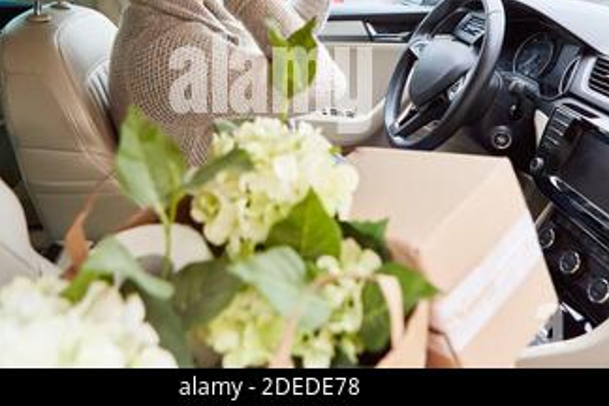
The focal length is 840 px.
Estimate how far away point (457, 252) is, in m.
0.70
